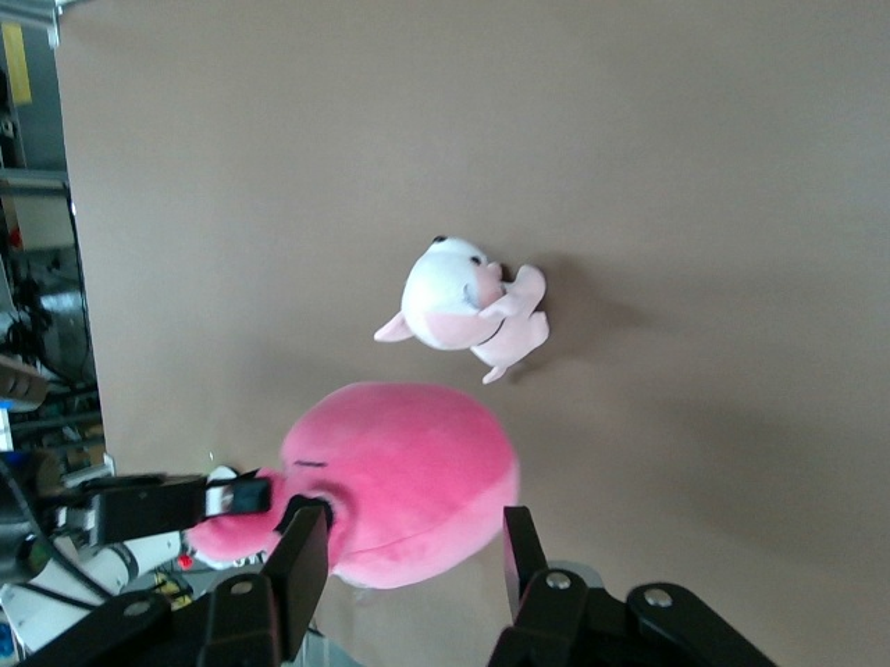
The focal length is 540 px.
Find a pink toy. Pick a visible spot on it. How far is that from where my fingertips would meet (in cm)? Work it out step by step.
Where the fingertips would meet: pixel (412, 531), depth ≈ 16.4 cm
Pink toy: pixel (412, 474), depth ≈ 23.7 cm
Forward = object depth − fingertip depth = 23.7 − 16.4 = 7.3 cm
Right of the fingertips ≈ -0.5 cm
Down from the fingertips ≈ 0.1 cm
Total distance = √(forward² + right² + down²) = √(7.3² + (-0.5)² + 0.1²) = 7.3 cm
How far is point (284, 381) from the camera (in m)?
0.965
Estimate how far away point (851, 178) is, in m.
0.442
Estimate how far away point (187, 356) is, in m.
1.165
